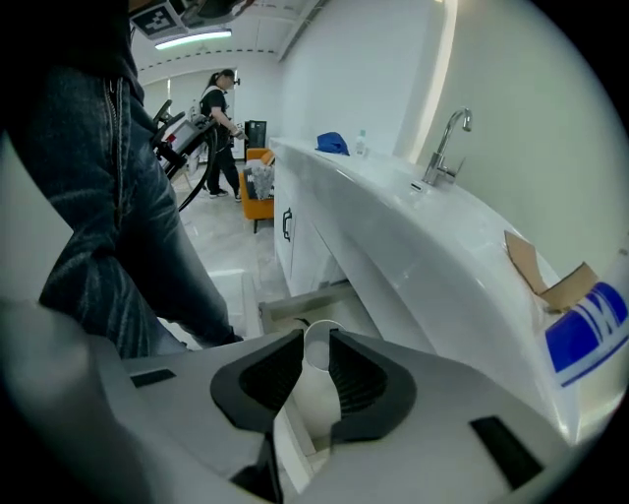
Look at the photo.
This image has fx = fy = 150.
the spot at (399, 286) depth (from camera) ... 9.6 centimetres
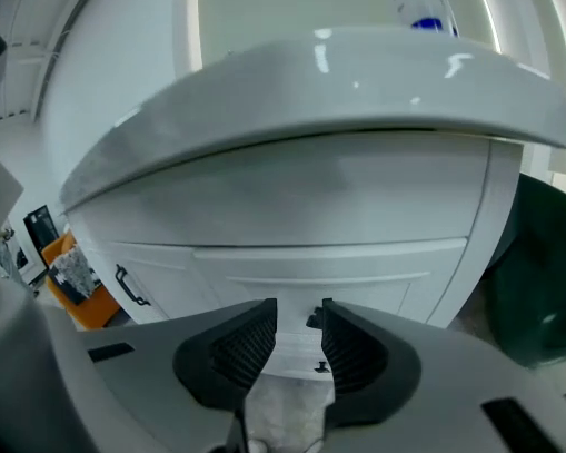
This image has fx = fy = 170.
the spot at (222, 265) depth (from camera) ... 18.8 centimetres
